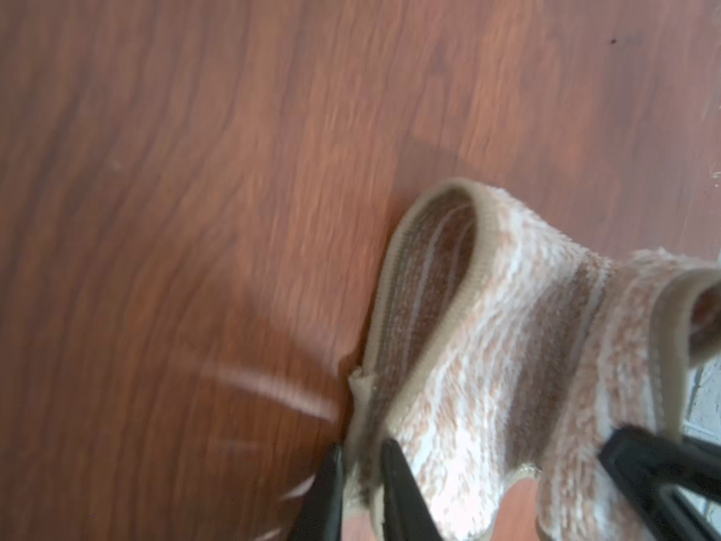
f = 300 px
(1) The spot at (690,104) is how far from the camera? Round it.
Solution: About 24 cm
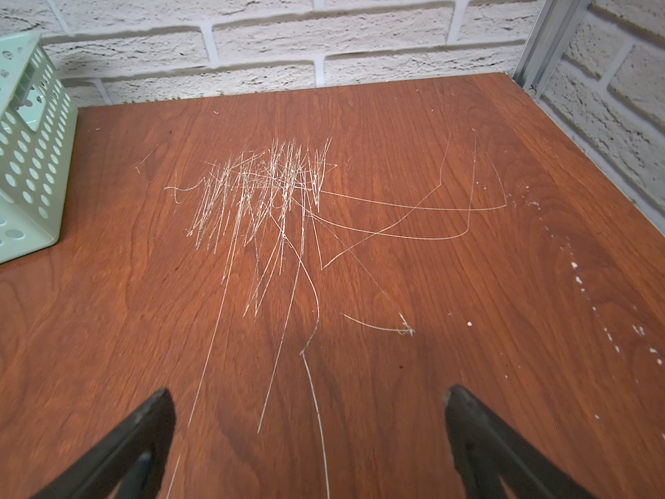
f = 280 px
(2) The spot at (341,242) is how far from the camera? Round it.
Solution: About 22 cm
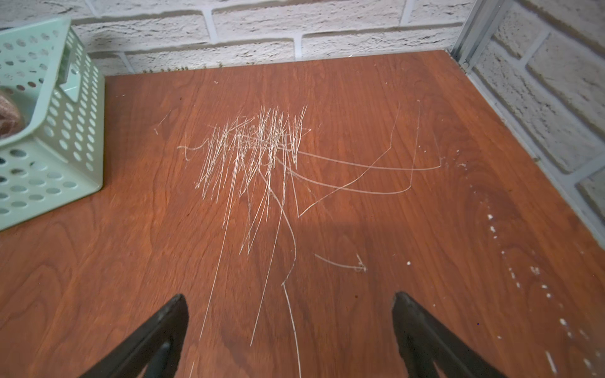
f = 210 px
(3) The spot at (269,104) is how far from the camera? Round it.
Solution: About 29 cm
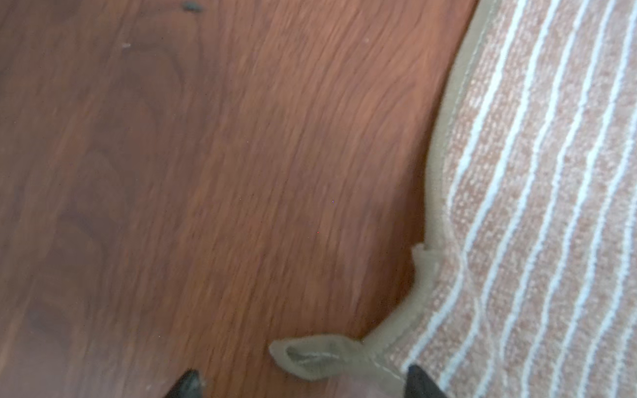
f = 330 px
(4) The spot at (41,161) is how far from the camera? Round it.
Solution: About 10 cm
